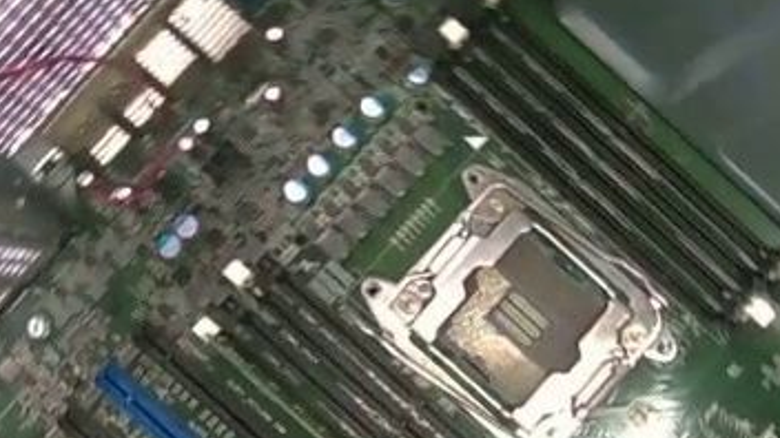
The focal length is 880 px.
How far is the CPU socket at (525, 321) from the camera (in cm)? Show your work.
True span ≈ 8.4 cm
Endpoints: (429, 249), (611, 386)
Span in the image = √((611 - 429)² + (386 - 249)²) = 228 px
Distance from the camera = focal length · true span / span in the image = 880 · 8.4 / 228 = 32.4 cm
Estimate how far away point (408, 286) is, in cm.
31.8
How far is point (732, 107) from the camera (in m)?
0.282
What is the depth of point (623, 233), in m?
0.320
